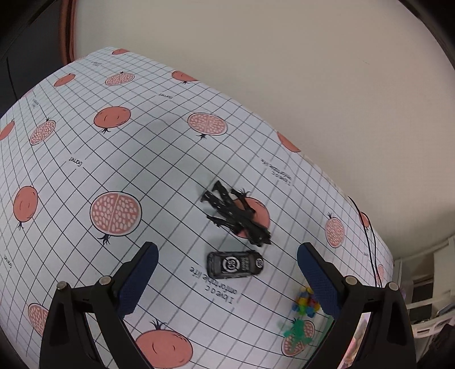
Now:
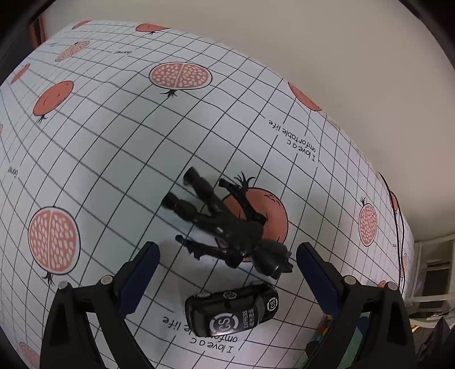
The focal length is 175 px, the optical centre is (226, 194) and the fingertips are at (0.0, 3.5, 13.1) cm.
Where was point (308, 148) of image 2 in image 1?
[286, 177]
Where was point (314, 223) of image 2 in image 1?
[288, 223]
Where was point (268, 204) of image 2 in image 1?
[257, 207]
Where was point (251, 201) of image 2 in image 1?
[248, 203]
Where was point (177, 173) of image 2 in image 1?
[207, 184]
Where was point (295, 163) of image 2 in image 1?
[276, 186]
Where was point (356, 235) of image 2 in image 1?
[323, 237]
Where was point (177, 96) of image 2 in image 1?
[206, 138]
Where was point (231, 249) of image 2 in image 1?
[236, 225]
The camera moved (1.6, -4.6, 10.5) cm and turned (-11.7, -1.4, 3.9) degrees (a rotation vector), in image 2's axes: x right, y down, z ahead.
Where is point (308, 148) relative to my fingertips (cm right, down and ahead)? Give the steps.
Same point in image 1: (286, 177)
Lens distortion: too large to triangulate
Depth by eye ≈ 18.7 cm
Right of the camera ≈ 9.8 cm
Down from the camera ≈ -5.5 cm
Offset = (right, down, depth) − fingertips = (9.8, -5.5, 18.7) − (0.0, 3.5, 13.1) = (9.8, -9.0, 5.6) cm
Between the fingers? no
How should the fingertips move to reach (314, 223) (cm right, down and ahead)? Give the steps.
Same point in image 1: (288, 223)
Lens distortion: large, but it mostly cancels out here
Corrected for the turn = (288, 223) rotated by (11.7, 1.4, -3.9) degrees = (293, 183)
Disparity in y = 183 − 223 = -40 px
Pixels from centre = 183 − 194 = -11 px
Depth = (focal length × move down − pixels from centre × move ahead) ÷ disparity = (175 × (-4.6) − (-11) × 10.5) ÷ (-40) = (-805 − (-115.5)) ÷ (-40) = -689.5 ÷ (-40) = 17.2 cm
Right of the camera ≈ 9.6 cm
Down from the camera ≈ 3.1 cm
Offset = (right, down, depth) − fingertips = (9.6, 3.1, 17.2) − (0.0, 3.5, 13.1) = (9.6, -0.4, 4.1) cm
Between the fingers? no
